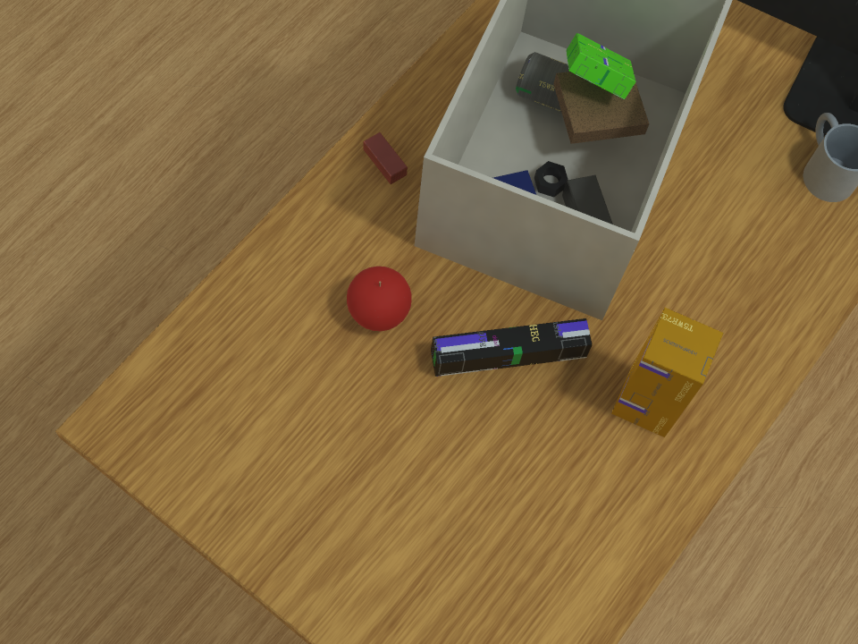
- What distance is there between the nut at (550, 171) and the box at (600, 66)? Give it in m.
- 0.17 meters
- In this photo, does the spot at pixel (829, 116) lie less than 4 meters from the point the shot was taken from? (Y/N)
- Y
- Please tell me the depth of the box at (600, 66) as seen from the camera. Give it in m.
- 1.57 meters
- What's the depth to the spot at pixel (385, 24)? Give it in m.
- 2.75 meters
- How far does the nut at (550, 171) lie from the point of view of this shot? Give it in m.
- 1.67 meters
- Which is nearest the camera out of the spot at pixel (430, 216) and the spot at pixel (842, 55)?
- the spot at pixel (430, 216)
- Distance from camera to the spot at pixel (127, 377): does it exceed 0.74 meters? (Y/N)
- Y
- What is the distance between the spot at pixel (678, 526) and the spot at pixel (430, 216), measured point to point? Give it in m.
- 0.48 meters
